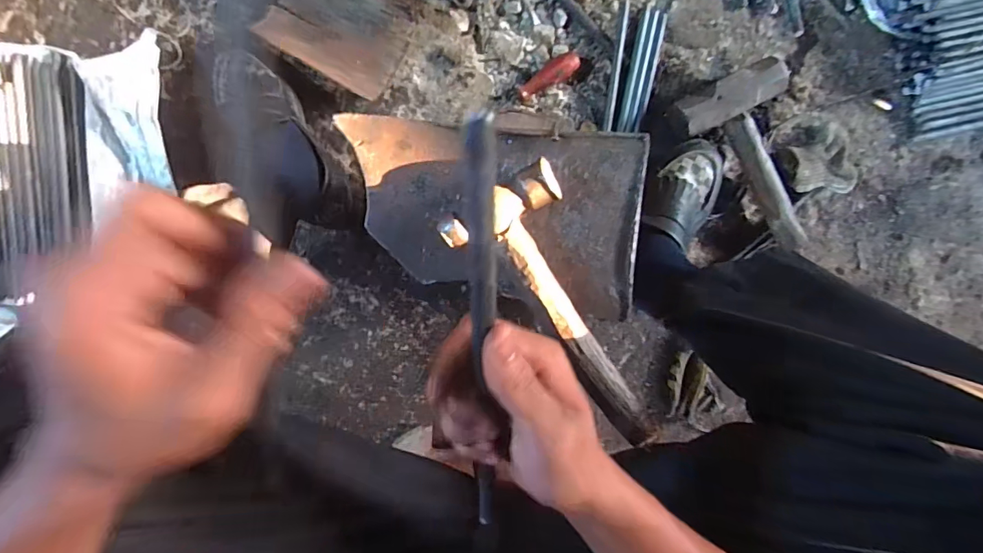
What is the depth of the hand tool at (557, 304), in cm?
42.0
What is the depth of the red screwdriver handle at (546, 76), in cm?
64.6
